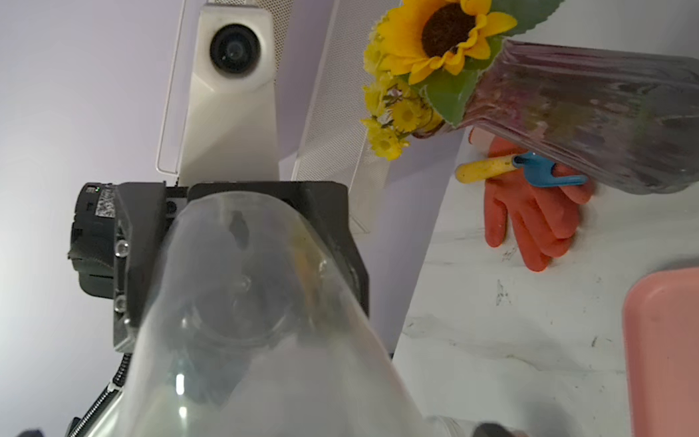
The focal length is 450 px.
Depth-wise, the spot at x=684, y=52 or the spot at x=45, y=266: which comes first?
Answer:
The spot at x=684, y=52
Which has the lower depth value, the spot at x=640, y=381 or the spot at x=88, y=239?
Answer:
The spot at x=88, y=239
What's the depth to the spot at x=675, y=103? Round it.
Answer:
Around 37 cm
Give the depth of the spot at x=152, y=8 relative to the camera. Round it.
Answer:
Around 56 cm
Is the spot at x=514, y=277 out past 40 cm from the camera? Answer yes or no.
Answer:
Yes
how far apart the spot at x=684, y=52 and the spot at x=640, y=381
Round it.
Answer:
Around 25 cm
